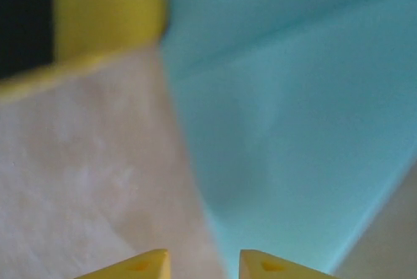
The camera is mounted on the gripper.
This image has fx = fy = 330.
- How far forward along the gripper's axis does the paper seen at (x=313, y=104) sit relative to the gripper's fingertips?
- Around 0.8 in
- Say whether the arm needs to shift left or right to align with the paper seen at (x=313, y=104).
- Right
